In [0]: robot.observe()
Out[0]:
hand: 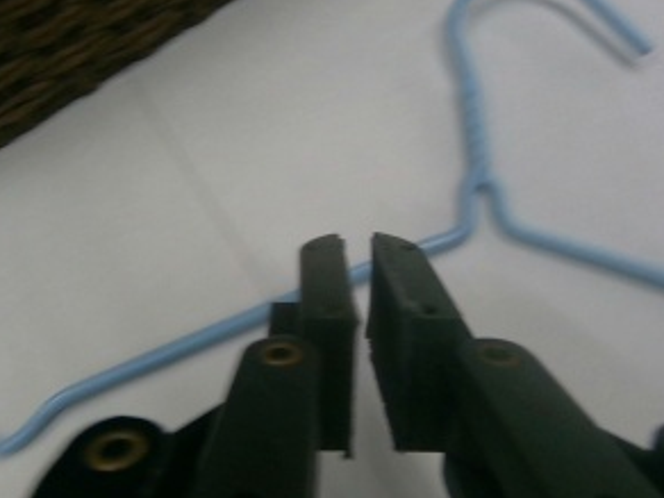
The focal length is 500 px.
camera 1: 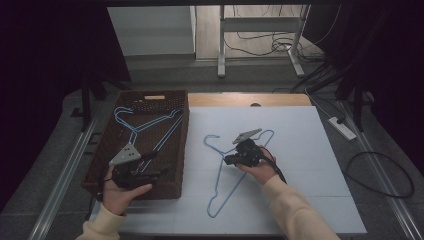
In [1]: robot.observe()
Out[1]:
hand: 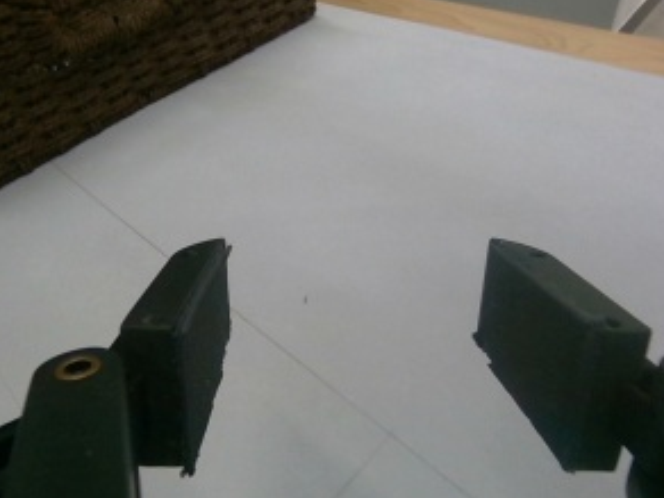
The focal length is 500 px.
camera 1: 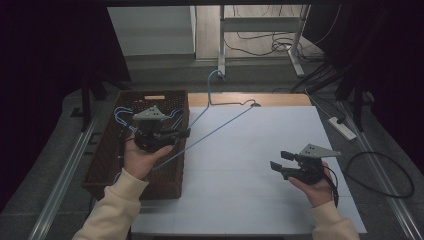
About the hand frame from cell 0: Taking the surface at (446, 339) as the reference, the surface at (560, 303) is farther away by 0.058 meters.
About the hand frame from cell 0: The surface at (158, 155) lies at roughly 0.176 meters from the camera.
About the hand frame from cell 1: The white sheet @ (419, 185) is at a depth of 0.276 meters.
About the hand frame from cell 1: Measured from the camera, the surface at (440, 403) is 0.186 meters away.
